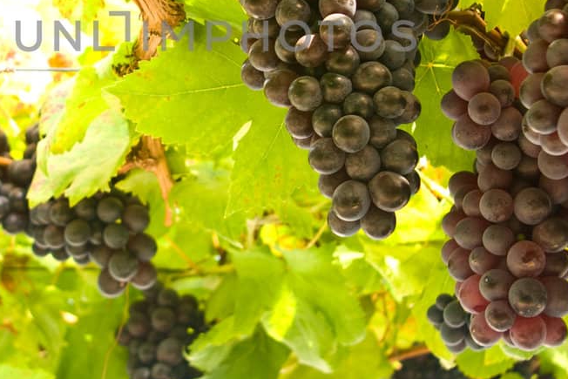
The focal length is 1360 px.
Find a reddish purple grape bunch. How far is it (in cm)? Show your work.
Pixel: (509, 221)
Opposite edges: (495, 62), (519, 347)
Size in pixels = √((519 − 495)² + (347 − 62)²) = 286 px
Actual size ≈ 13.2 cm
Depth = focal length × actual size ÷ size in pixels = 1360 × 13.2 ÷ 286 = 62.8 cm
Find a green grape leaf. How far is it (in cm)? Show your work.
Pixel: (213, 112)
Opposite edges: (150, 59), (316, 193)
Size in pixels = √((316 − 150)² + (193 − 59)²) = 213 px
Actual size ≈ 11.3 cm
Depth = focal length × actual size ÷ size in pixels = 1360 × 11.3 ÷ 213 = 72.2 cm
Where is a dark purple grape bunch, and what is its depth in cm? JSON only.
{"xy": [342, 45], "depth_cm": 62.0}
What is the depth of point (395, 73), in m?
0.635
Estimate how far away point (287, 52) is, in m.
0.633
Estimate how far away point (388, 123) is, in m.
0.625
